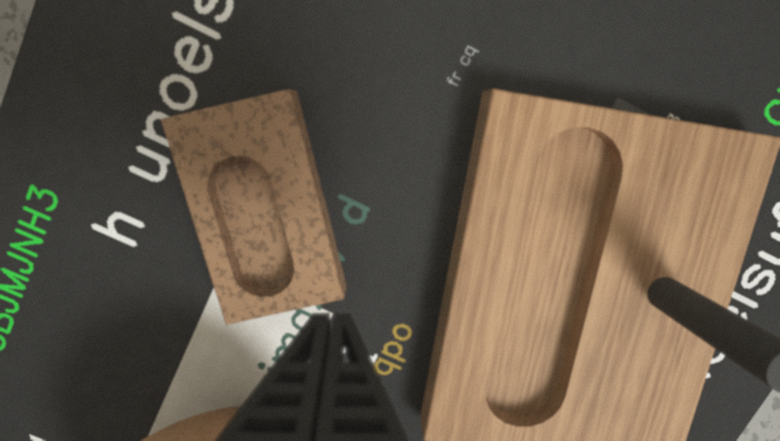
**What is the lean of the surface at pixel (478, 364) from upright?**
~90°

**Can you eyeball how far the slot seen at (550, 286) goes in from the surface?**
~0.8cm

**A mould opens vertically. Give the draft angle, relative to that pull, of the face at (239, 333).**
~90°

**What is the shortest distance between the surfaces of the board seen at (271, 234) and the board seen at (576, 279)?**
~3.4cm

